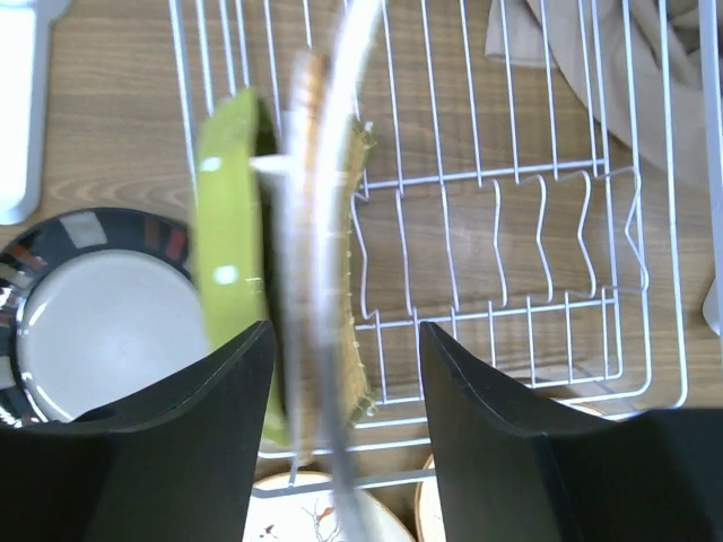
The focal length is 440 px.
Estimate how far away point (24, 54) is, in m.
0.330
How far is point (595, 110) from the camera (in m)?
0.356
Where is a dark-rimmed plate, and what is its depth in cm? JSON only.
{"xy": [103, 328], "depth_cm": 35.4}
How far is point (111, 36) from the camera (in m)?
0.352
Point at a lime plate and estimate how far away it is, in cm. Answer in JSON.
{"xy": [232, 248], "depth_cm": 16.1}
